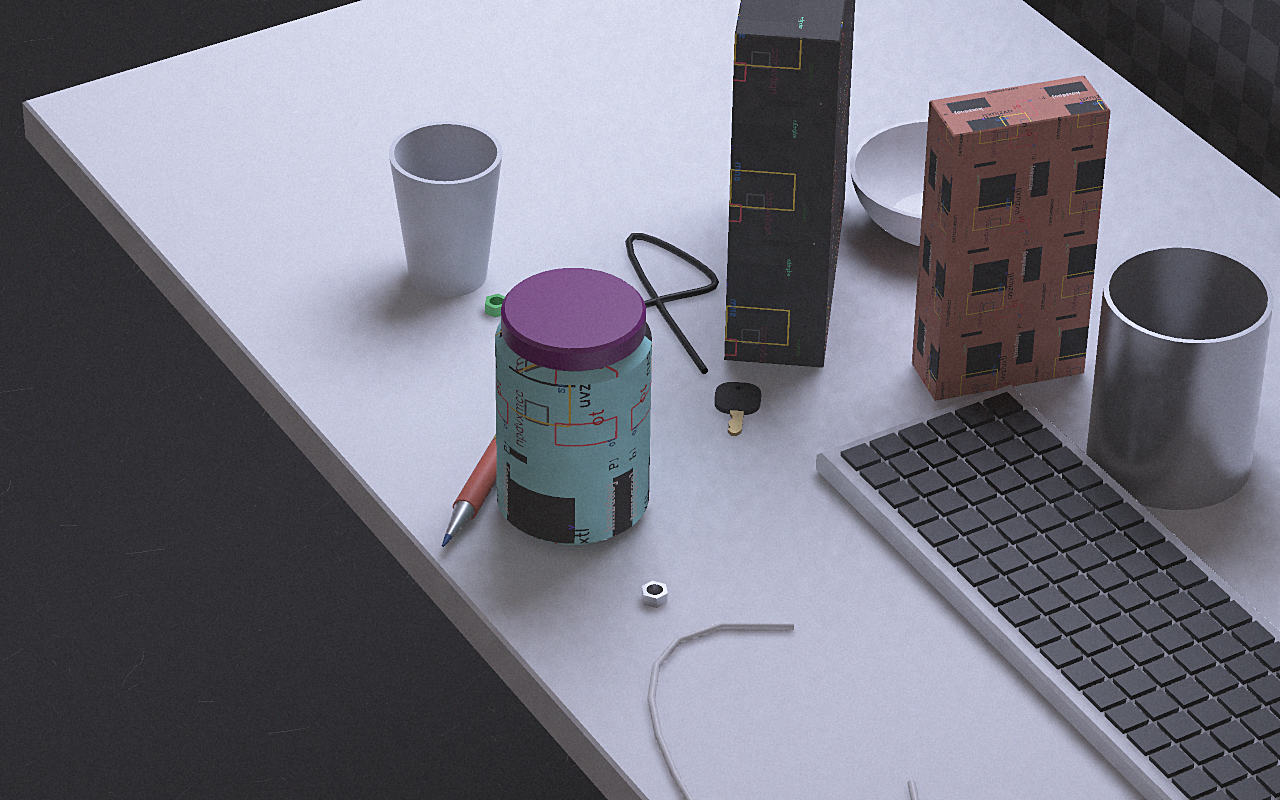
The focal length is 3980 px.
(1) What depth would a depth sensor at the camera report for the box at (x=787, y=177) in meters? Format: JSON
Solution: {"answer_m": 2.20}
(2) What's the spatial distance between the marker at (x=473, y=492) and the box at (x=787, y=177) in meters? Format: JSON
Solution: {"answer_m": 0.25}
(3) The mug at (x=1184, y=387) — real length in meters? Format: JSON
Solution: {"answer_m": 0.14}
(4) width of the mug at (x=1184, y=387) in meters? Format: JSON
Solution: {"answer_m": 0.09}
